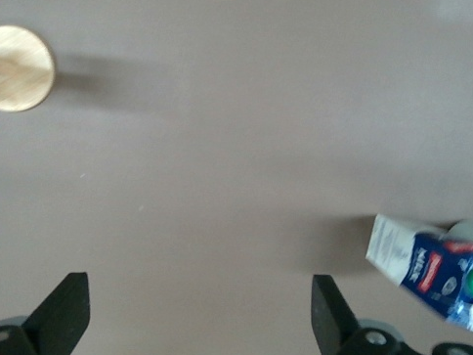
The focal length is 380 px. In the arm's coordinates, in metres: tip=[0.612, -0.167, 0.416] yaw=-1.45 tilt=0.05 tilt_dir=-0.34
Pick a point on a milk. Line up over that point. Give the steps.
Milk: pixel (441, 268)
Where the gripper would land: (212, 181)
Error right in the image ≈ 0.263 m
Error up in the image ≈ -0.085 m
Image right, in the arm's axes = (cos(yaw), sin(yaw)) = (cos(-1.45), sin(-1.45)) = (0.121, -0.993)
Image up, in the arm's axes = (-sin(yaw), cos(yaw)) = (0.993, 0.121)
Move = error right * image right + error up * image up = 0.263 * (0.121, -0.993) + (-0.085) * (0.993, 0.121) = (-0.053, -0.271) m
Target = tip + move = (0.612, -0.167) + (-0.053, -0.271) = (0.559, -0.438) m
Distance to move = sqrt((-0.053)^2 + (-0.271)^2) = 0.276 m
Lined up to begin with (within 0.02 m)? 0.276 >= 0.02, so no
